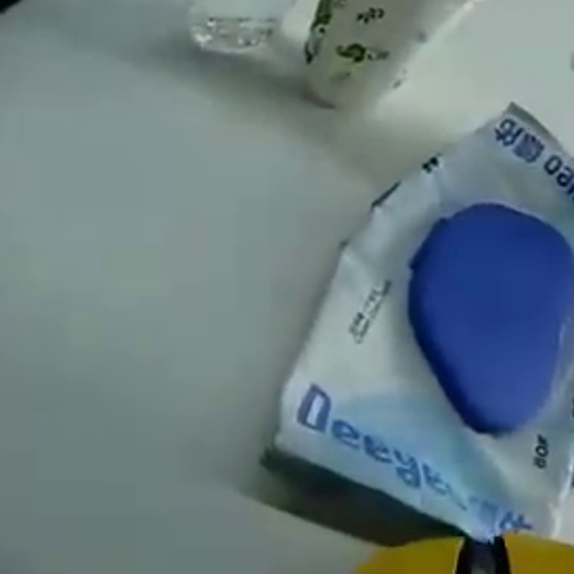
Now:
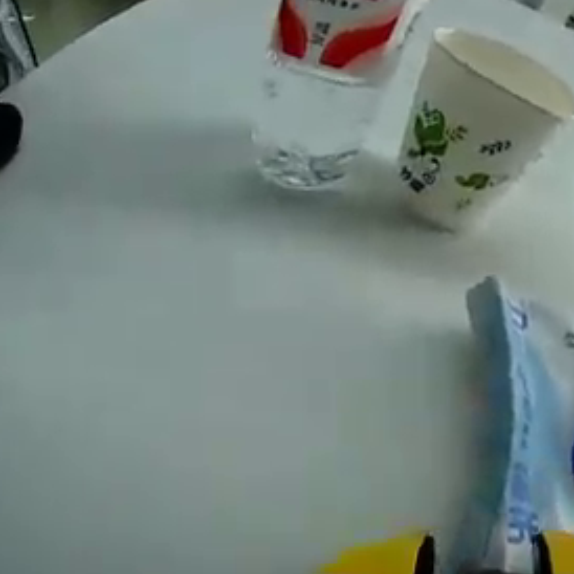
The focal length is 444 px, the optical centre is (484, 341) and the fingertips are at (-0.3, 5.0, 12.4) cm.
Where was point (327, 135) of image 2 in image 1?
[238, 1]
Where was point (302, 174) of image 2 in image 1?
[220, 38]
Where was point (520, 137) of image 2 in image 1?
[401, 11]
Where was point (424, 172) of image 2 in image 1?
[314, 44]
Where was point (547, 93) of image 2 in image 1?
out of view
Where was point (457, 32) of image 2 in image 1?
out of view
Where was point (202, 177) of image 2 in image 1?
[152, 36]
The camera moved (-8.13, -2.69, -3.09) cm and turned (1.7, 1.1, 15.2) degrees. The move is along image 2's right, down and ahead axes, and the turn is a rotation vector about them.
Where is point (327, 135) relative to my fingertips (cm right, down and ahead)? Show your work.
In image 1: (238, 1)
Lens distortion: too large to triangulate
Estimated depth ~ 16.0 cm
Right of the camera ~ -6.5 cm
Down from the camera ~ -8.5 cm
Offset = (right, down, depth) - fingertips = (-6.5, -8.5, 16.0) - (-0.3, 5.0, 12.4) = (-6.2, -13.5, 3.6) cm
Between the fingers? no
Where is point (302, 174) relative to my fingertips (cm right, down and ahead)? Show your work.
In image 1: (220, 38)
Lens distortion: too large to triangulate
Estimated depth ~ 17.4 cm
Right of the camera ~ -8.0 cm
Down from the camera ~ -7.4 cm
Offset = (right, down, depth) - fingertips = (-8.0, -7.4, 17.4) - (-0.3, 5.0, 12.4) = (-7.7, -12.4, 5.0) cm
Between the fingers? no
